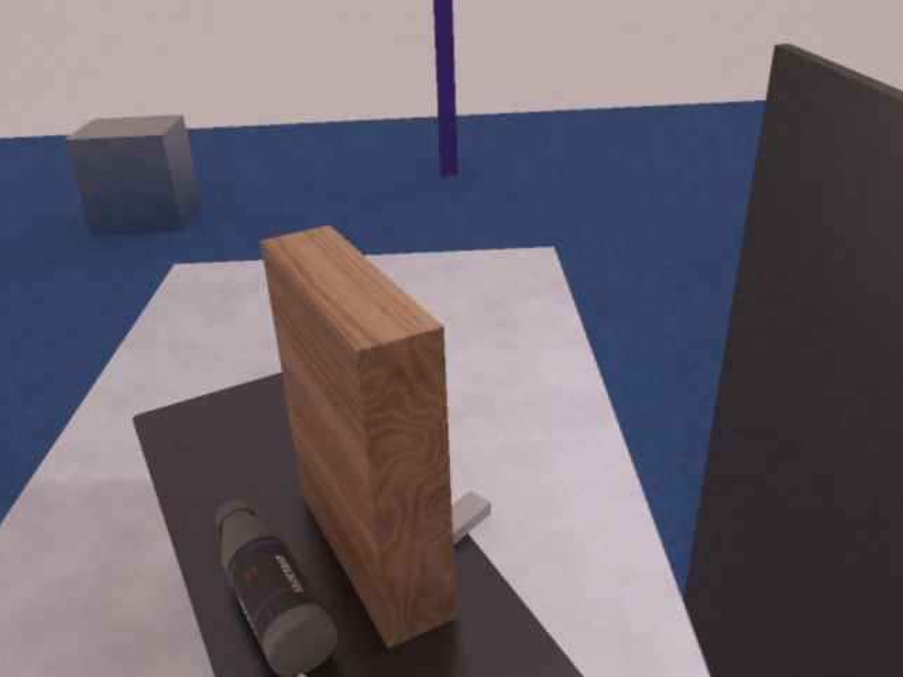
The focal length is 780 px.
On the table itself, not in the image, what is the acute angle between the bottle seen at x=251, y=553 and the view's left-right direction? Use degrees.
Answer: 58 degrees
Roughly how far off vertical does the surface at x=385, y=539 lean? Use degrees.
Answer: 0 degrees
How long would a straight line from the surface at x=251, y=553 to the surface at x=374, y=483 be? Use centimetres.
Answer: 15.1cm
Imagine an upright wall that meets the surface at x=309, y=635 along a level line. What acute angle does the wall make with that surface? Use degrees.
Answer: 0 degrees
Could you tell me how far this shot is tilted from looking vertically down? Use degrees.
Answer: 60 degrees
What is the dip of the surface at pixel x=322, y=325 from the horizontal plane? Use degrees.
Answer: 89 degrees
